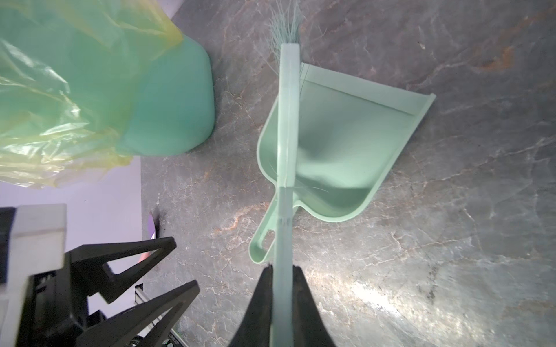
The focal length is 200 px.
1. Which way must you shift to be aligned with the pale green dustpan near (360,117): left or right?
right
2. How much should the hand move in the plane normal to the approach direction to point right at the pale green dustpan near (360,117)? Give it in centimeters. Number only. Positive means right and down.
(7.7, -4.4)
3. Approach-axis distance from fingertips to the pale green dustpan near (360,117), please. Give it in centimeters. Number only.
12.2
